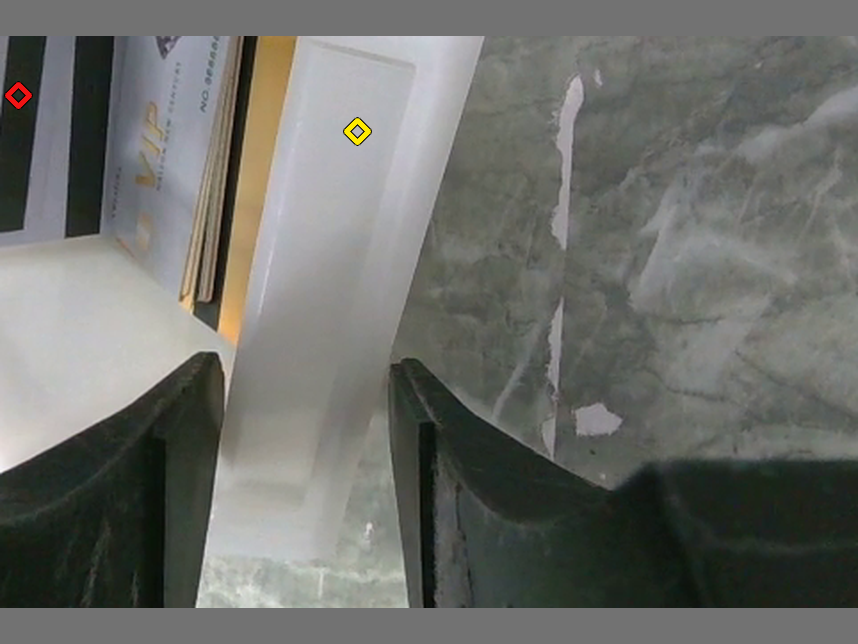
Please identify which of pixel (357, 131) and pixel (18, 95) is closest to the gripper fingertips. pixel (357, 131)
